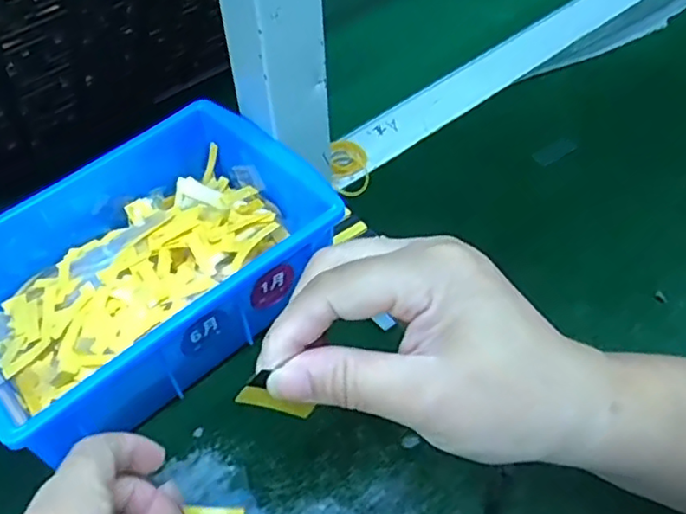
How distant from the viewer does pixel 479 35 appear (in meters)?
1.83

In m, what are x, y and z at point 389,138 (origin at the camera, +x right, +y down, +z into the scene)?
(0.034, -0.088, 0.467)

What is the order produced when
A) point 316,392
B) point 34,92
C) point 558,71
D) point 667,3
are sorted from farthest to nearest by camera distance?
point 667,3
point 558,71
point 34,92
point 316,392

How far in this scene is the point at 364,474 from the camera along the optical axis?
302 mm

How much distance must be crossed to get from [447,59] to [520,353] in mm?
1917

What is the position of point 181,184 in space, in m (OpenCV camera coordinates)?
(-0.099, -0.044, 0.378)

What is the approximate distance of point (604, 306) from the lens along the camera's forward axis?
36.0 cm

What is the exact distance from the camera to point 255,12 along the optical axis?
0.31 m

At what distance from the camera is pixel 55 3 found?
0.31 m

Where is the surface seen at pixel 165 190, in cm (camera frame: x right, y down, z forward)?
(-11.4, -4.3, 39.8)

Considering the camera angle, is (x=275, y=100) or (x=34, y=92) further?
(x=34, y=92)

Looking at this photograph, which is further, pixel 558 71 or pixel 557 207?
pixel 558 71

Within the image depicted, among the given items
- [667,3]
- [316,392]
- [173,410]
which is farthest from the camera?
[667,3]

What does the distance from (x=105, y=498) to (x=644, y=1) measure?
59.9 centimetres

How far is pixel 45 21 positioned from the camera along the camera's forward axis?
1.050 ft

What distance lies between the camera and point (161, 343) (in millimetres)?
296

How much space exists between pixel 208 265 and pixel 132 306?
47 millimetres

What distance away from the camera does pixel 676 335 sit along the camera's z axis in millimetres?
345

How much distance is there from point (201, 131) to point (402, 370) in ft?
0.83

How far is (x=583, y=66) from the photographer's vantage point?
1.714 feet

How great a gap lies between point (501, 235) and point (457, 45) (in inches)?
64.77

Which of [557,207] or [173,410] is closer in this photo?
[173,410]

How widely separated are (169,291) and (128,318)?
0.085 feet
